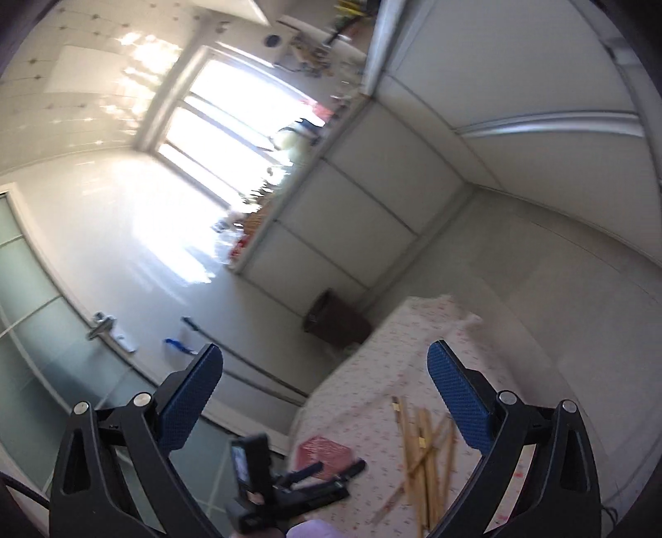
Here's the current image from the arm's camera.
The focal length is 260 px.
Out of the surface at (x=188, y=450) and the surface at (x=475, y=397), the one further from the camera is the surface at (x=188, y=450).
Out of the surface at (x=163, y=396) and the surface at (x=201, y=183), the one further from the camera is the surface at (x=201, y=183).
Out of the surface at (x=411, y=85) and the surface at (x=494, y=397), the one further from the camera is the surface at (x=411, y=85).
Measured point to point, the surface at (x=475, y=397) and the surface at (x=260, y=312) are 52.4 in apart.
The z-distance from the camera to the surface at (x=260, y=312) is 52.2 in.
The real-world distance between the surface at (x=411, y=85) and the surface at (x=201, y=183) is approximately 72.0 in.
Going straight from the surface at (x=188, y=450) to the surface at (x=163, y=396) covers 26.6 in.
